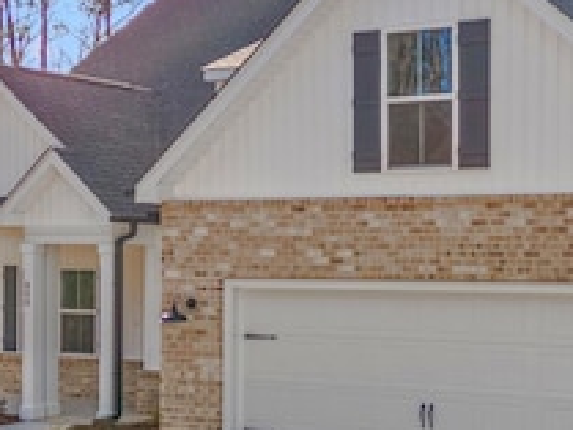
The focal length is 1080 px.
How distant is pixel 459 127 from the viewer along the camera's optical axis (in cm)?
998

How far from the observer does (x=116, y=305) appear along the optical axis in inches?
578

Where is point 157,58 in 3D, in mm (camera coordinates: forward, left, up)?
(21180, 2364, 2945)

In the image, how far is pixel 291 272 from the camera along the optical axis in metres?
11.1

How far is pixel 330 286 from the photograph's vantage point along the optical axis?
35.7ft

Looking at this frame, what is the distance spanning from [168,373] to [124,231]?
10.2ft

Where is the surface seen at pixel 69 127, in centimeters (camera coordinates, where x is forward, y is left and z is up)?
(1633, 306, 126)

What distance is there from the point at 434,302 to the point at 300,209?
1729 mm

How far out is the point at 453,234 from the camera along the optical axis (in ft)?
32.8

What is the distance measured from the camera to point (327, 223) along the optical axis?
10848mm

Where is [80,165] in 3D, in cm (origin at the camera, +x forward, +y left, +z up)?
(1517, 271, 65)

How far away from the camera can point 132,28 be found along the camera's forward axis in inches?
906

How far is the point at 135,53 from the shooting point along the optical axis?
859 inches

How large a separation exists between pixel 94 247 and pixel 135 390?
2.32 metres

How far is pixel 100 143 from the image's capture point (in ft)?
53.3
